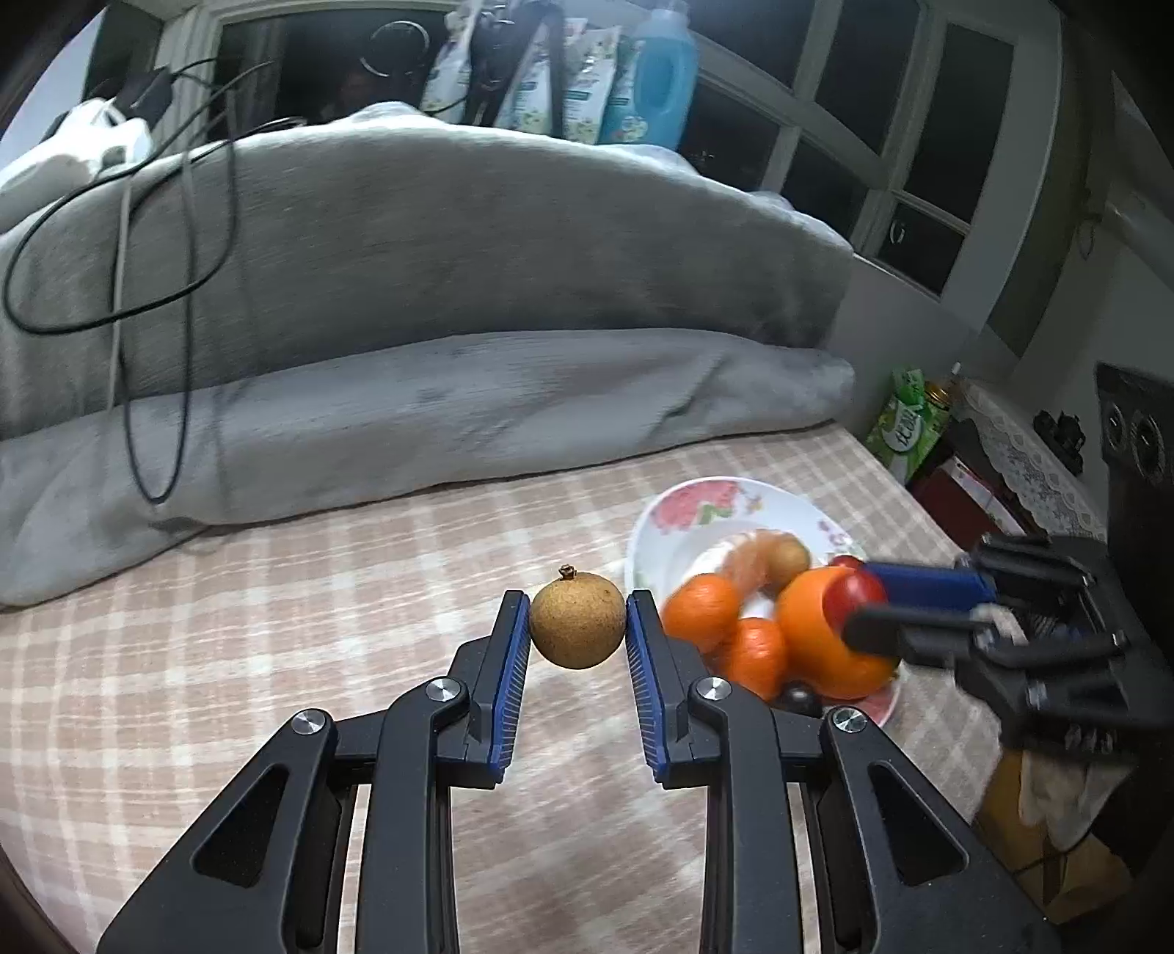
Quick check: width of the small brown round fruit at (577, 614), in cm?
Somewhere near 2.4 centimetres.
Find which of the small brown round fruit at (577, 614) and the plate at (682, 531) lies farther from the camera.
The plate is the farther one.
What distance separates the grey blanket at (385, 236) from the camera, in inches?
Roughly 7.6 inches from the viewpoint.
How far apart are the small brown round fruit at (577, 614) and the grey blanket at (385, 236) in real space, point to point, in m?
I get 0.208 metres.
